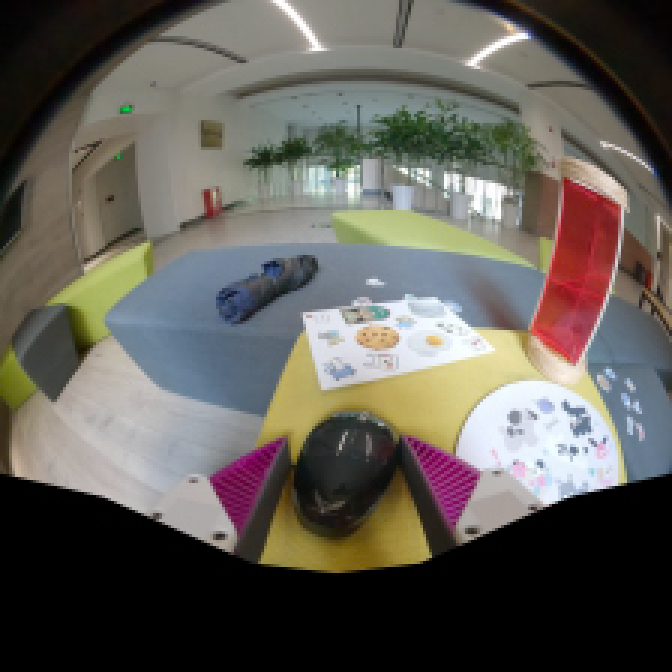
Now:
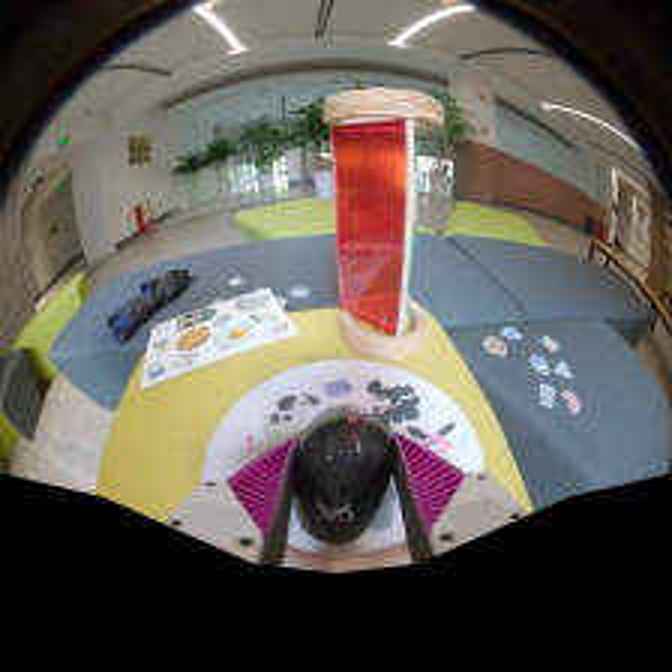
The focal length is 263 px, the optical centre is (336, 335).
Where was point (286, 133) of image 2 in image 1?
[362, 141]
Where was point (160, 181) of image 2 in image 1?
[231, 170]
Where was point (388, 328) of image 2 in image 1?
[572, 358]
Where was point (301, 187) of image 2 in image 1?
[376, 198]
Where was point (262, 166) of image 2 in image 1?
[336, 171]
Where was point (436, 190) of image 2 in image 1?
[507, 219]
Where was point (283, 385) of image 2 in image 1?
[505, 400]
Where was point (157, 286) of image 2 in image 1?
[285, 268]
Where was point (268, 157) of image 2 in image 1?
[343, 163]
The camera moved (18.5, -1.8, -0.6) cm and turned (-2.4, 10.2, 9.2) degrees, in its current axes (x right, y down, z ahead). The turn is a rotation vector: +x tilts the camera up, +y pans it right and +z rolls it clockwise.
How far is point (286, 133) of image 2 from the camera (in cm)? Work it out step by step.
Same point in image 1: (362, 141)
Lens distortion: too large to triangulate
Estimated depth: about 439.1 cm
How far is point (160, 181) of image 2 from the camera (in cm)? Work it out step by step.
Same point in image 1: (231, 170)
Lens distortion: too large to triangulate
Estimated depth: about 405.2 cm
